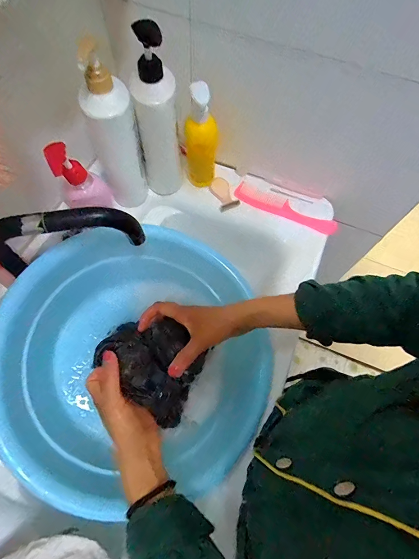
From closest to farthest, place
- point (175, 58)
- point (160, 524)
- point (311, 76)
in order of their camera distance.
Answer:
point (160, 524)
point (311, 76)
point (175, 58)

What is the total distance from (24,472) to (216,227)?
494 millimetres

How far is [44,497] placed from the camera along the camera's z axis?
333 millimetres

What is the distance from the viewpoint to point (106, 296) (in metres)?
0.54

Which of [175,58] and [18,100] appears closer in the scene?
[18,100]

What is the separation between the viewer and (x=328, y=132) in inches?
21.91

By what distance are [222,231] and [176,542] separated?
0.50m

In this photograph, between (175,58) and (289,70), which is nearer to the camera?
(289,70)

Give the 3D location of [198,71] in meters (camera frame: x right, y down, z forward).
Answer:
(-0.020, -0.370, 0.536)

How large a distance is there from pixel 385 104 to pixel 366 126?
0.184ft

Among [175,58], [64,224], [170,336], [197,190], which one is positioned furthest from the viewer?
[197,190]

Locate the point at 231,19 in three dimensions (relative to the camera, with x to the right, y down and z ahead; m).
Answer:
(0.033, -0.387, 0.449)

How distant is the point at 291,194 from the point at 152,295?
35.0 cm

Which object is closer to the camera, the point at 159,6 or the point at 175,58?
the point at 159,6

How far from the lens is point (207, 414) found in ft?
1.64

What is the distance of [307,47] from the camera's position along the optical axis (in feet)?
1.43

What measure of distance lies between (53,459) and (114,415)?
0.387 feet

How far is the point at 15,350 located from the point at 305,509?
37.5 cm

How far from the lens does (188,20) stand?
472 mm

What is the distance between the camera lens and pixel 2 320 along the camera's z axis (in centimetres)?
38.7

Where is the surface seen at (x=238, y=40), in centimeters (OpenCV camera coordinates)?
(4.5, -37.1, 46.9)

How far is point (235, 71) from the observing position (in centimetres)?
51.6

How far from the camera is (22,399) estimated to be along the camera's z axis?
390mm
